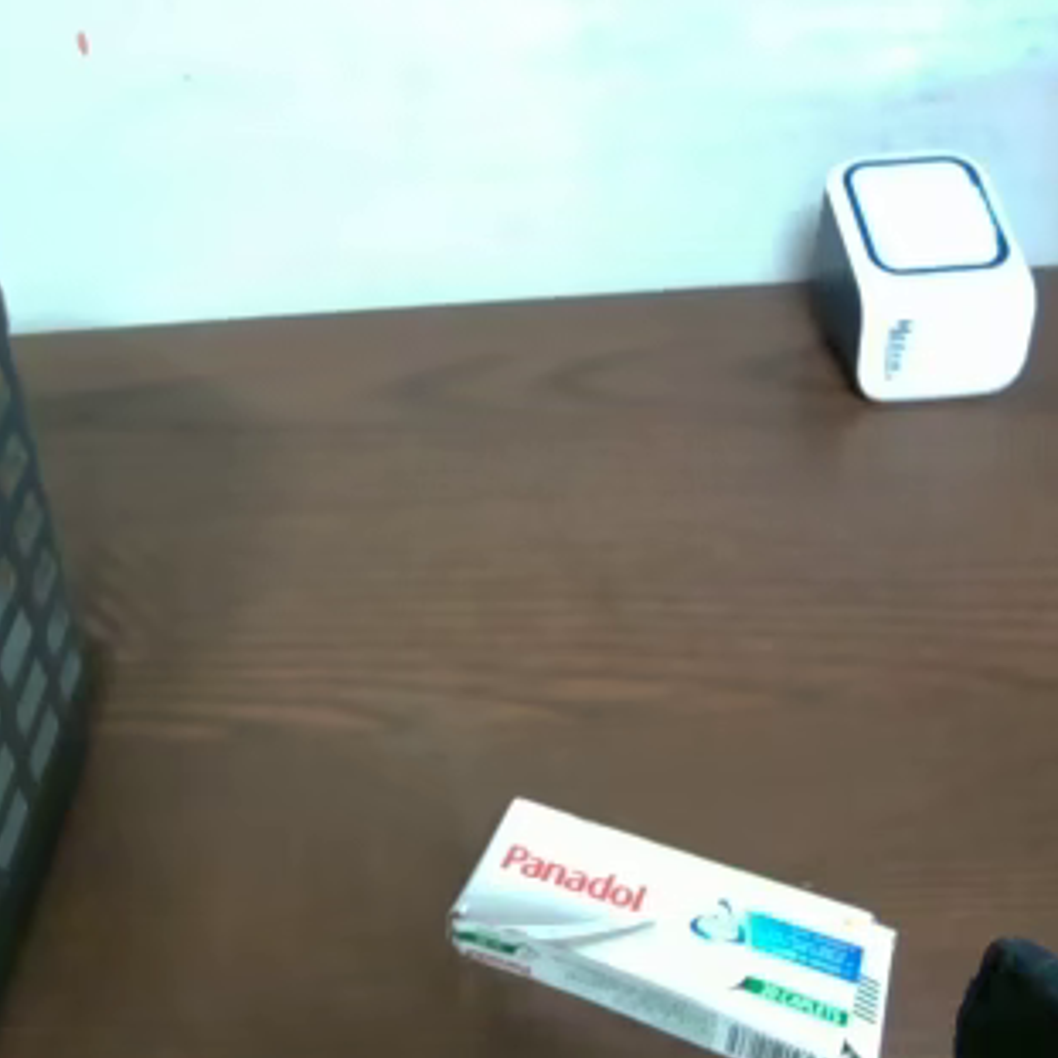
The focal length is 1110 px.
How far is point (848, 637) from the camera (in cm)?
45.9
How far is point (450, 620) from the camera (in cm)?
47.8
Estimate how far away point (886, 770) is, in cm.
40.8
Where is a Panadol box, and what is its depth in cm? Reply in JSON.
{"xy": [743, 964], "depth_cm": 32.7}
